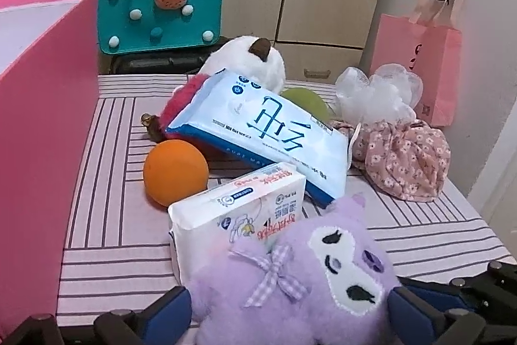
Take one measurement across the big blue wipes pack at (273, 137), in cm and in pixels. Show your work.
Physical size ≈ 11.9 cm
Endpoints: (192, 99), (347, 171)
Size in the image = √((347 - 192)² + (171 - 99)²) = 171 px
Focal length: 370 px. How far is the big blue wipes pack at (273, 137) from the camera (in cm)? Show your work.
Depth = focal length · physical size / size in the image = 370 · 11.9 / 171 = 25.7 cm
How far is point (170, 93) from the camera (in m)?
0.345
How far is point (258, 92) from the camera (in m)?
0.254
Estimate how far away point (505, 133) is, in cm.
75.0
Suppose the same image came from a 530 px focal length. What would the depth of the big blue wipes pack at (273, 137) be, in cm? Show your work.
Depth = focal length · physical size / size in the image = 530 · 11.9 / 171 = 36.9 cm
